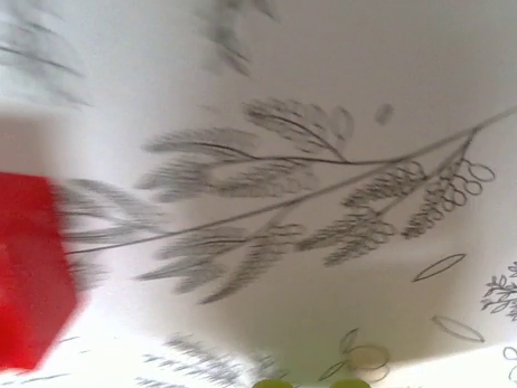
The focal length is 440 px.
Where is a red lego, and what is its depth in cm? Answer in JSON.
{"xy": [9, 289], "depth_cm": 6.9}
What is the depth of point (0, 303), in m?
0.069
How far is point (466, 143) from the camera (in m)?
0.071
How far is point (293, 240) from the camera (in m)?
0.083
